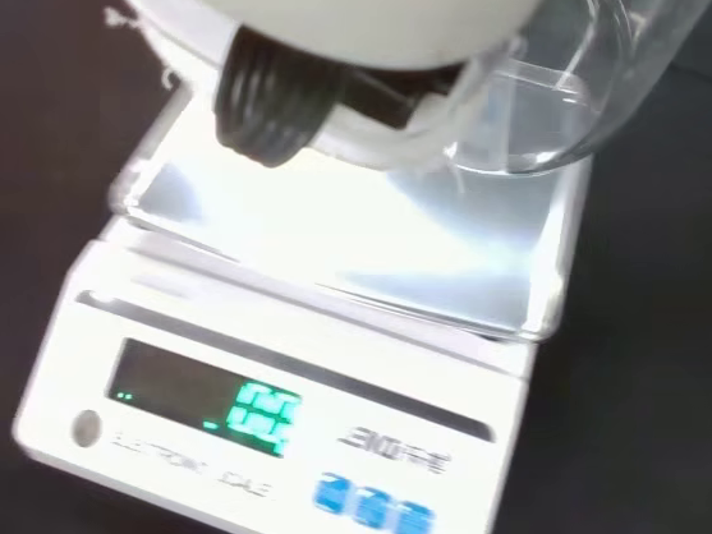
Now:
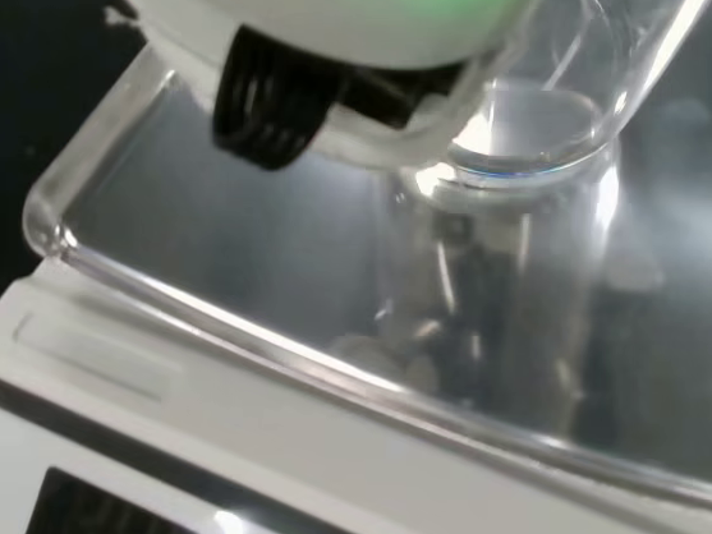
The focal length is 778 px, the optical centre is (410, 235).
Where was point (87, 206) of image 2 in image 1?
[143, 196]
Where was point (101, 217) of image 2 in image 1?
[151, 202]
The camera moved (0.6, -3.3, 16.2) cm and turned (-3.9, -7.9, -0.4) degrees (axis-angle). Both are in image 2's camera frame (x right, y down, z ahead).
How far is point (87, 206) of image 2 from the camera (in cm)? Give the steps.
Match in image 1: (143, 196)
Lens distortion: small
Corrected for the turn = (143, 196) rotated by (3.9, 7.9, 0.4) degrees = (258, 144)
Disparity in x = 258 − 87 = 171 px
Pixels from centre = 258 − 410 = -152 px
Depth = (focal length × move right − pixels from centre × move ahead) / disparity = (778 × 0.6 − (-152) × 16.2) / 171 = (466.8 − (-2462.4)) / 171 = 2929.2 / 171 = 17.1 cm
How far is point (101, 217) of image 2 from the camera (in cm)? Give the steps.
Match in image 1: (151, 202)
Lens distortion: small
Corrected for the turn = (151, 202) rotated by (3.9, 7.9, 0.4) degrees = (265, 149)
Disparity in x = 265 − 101 = 164 px
Pixels from centre = 265 − 410 = -145 px
Depth = (focal length × move right − pixels from centre × move ahead) / disparity = (778 × 0.6 − (-145) × 16.2) / 164 = (466.8 − (-2349)) / 164 = 2815.8 / 164 = 17.2 cm
